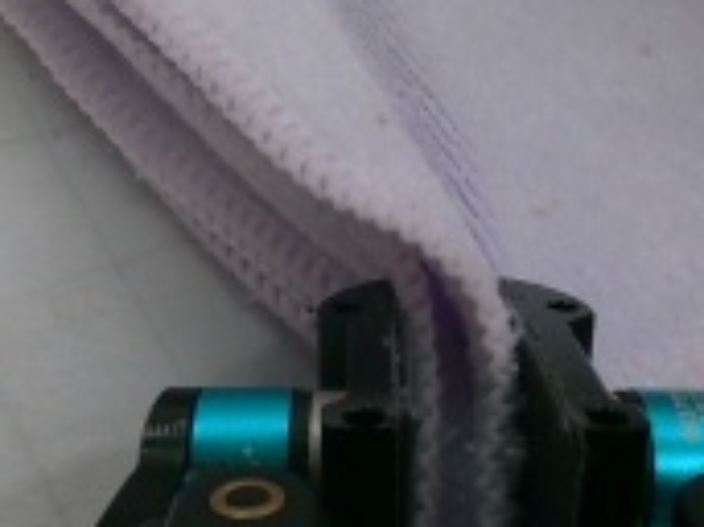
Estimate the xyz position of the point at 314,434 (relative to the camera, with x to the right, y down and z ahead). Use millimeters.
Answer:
(-3, 15, 76)

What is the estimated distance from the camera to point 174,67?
10.0 cm

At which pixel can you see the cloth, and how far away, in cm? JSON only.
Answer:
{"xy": [644, 51], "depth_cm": 17.1}

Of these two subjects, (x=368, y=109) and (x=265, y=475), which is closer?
(x=265, y=475)

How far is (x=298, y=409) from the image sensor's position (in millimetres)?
78

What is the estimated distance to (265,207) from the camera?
0.10 metres

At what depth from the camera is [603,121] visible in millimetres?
156

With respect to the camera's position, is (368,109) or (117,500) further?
(368,109)

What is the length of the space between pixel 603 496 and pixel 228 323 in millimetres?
48

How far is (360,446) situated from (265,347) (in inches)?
1.15

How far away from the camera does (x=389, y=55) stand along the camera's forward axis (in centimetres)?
14.1

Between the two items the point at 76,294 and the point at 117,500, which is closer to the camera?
the point at 117,500

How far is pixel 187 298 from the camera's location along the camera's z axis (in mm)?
111

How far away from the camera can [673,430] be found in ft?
0.25

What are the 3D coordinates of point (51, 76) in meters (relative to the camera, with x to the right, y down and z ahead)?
(-0.041, -0.025, 0.123)

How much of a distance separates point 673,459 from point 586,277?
5.3 centimetres

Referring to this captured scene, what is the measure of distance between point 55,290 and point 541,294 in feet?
0.20

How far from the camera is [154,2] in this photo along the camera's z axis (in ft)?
0.33
